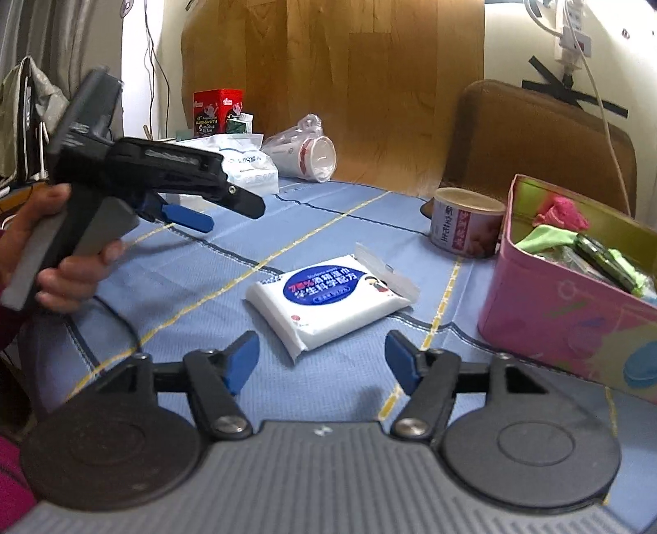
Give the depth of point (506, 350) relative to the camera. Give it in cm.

17.7 centimeters

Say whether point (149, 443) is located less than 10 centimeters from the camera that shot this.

Yes

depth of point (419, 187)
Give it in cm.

52.9 centimeters

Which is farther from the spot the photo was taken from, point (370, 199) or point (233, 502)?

Point (370, 199)

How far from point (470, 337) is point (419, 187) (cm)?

39.8 centimeters

